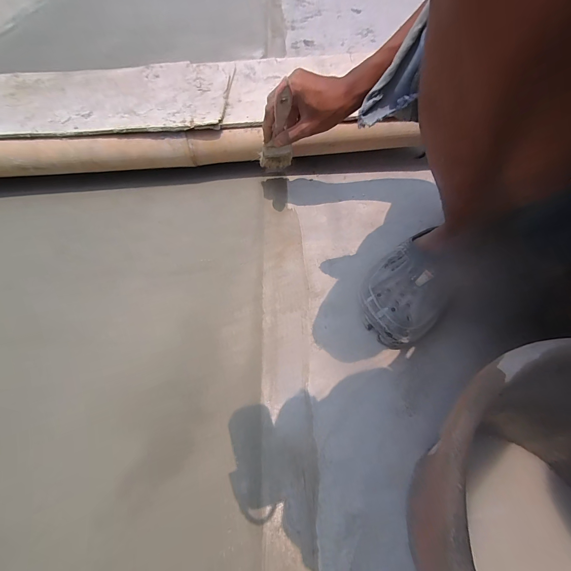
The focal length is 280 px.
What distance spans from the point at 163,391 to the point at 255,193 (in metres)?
0.380

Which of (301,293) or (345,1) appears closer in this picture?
(301,293)

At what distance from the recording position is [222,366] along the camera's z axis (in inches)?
14.81

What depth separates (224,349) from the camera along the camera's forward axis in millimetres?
390

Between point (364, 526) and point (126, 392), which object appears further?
point (126, 392)

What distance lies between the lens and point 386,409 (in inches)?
13.76

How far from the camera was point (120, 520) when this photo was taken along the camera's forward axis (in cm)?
29.4

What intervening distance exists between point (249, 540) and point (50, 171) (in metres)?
0.681

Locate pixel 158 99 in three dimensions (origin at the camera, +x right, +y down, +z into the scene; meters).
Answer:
(-0.239, -0.349, 0.535)

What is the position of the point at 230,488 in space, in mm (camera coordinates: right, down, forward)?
(-59, 218, 306)

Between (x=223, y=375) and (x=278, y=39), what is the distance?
3.574 feet

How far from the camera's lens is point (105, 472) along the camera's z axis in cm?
32.4

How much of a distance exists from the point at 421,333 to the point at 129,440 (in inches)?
15.22

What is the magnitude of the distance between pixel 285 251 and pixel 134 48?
926mm

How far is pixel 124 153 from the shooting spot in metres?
0.519

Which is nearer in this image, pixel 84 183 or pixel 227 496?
pixel 227 496

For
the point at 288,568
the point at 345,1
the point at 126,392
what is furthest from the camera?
the point at 345,1

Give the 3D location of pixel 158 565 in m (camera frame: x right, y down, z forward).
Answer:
(-0.124, 0.274, 0.279)

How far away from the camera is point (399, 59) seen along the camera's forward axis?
23.7 centimetres

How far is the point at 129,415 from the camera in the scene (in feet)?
1.176

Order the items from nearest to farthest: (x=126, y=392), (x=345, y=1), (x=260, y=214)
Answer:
(x=126, y=392)
(x=260, y=214)
(x=345, y=1)

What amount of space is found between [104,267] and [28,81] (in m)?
0.467

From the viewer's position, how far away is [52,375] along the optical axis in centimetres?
39.8
